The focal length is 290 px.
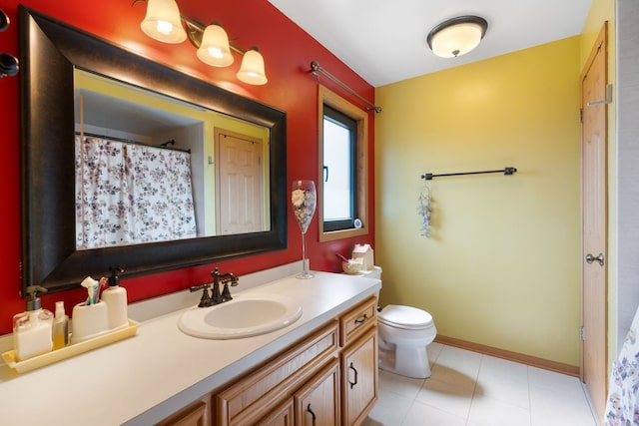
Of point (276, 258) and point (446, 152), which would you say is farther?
point (446, 152)

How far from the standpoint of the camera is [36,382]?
65 centimetres

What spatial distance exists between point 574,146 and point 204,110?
2366mm

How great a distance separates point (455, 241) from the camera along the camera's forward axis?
2.39 m

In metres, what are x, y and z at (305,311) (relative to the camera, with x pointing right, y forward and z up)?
(-0.06, 1.10, -0.38)

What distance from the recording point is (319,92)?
201cm

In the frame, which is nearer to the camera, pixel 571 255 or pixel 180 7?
pixel 180 7

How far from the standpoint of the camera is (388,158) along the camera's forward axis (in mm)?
2693

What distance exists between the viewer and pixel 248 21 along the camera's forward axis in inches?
58.8

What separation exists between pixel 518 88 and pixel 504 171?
625mm

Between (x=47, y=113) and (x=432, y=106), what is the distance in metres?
2.50

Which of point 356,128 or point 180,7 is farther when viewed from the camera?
point 356,128

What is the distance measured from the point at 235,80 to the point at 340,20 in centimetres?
87

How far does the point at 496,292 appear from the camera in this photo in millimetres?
2250

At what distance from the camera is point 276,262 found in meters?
1.66

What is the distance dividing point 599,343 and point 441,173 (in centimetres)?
145

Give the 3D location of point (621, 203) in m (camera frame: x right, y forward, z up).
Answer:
(1.32, 1.25, 0.04)

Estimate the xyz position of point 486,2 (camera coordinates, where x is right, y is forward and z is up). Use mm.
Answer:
(962, 1639, 1211)

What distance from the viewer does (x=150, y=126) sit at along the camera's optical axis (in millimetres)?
1097

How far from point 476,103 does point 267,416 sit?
2510 millimetres

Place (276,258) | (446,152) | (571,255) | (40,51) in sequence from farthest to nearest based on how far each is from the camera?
(446,152)
(571,255)
(276,258)
(40,51)

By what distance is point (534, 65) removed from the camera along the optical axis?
6.82ft

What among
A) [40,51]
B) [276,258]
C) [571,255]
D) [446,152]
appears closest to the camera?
[40,51]
